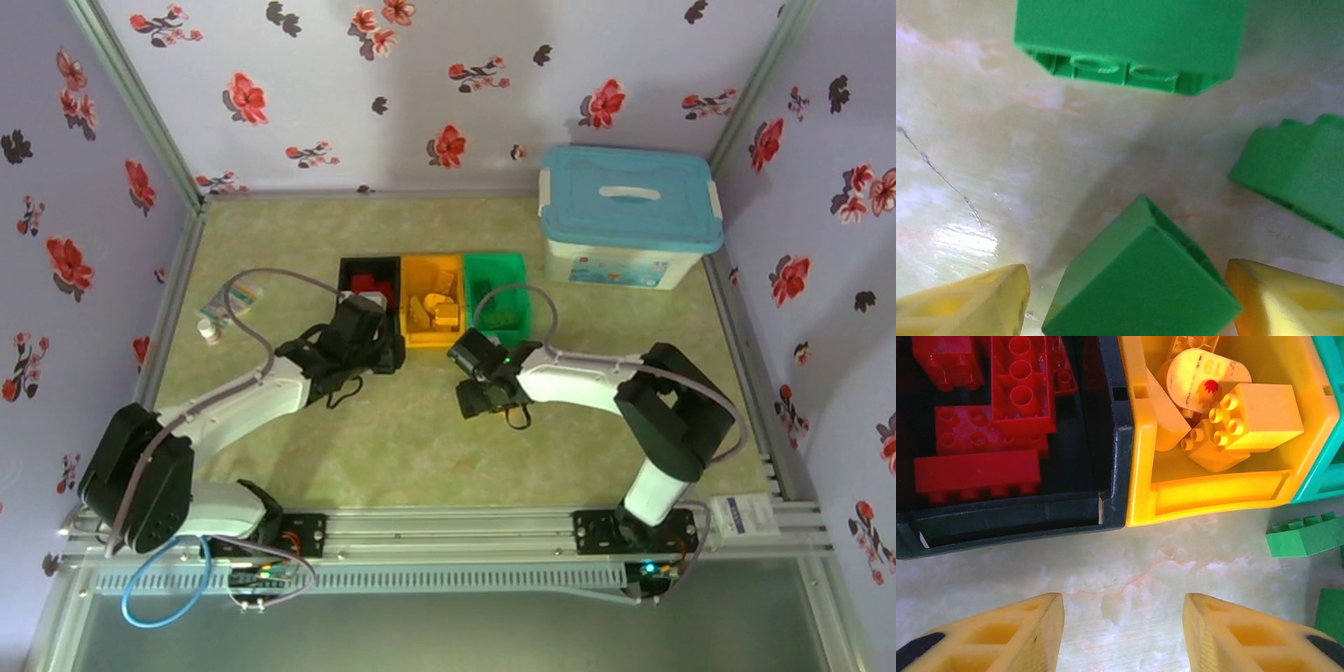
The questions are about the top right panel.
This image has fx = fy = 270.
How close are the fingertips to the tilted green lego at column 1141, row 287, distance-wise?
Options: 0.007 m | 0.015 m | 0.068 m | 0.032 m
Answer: 0.032 m
